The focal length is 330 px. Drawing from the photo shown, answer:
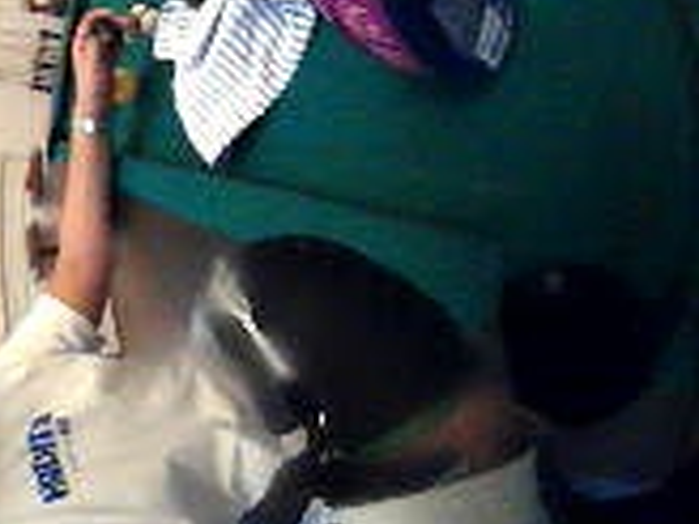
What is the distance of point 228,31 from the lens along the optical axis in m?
0.235

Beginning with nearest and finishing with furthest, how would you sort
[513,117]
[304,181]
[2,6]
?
[513,117] < [304,181] < [2,6]

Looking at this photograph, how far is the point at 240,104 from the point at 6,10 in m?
2.967

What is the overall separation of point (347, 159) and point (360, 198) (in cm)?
3.3

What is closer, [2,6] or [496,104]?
[496,104]

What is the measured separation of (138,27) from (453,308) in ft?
1.711

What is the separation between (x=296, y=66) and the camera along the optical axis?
0.864 ft

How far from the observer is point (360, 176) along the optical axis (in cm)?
25.8

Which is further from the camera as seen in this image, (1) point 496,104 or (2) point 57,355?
(2) point 57,355

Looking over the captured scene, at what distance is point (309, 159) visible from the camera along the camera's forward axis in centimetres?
27.7

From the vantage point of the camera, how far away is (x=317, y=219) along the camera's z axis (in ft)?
0.799

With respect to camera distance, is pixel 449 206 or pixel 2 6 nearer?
pixel 449 206

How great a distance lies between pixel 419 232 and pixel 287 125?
0.158 metres

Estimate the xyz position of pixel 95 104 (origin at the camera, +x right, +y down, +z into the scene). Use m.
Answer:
(-0.339, -0.209, 0.323)

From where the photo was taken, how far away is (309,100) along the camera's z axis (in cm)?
26.5

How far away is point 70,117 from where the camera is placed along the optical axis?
25.61 inches

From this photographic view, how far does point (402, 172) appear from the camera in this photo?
242 mm

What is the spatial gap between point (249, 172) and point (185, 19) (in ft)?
0.658

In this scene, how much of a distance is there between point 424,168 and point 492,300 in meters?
0.099

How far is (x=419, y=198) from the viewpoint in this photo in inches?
9.44

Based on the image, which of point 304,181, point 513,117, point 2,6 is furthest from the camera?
point 2,6

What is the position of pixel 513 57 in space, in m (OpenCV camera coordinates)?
(0.118, -0.121, 0.190)

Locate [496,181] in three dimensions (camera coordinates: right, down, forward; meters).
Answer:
(0.097, -0.046, 0.214)
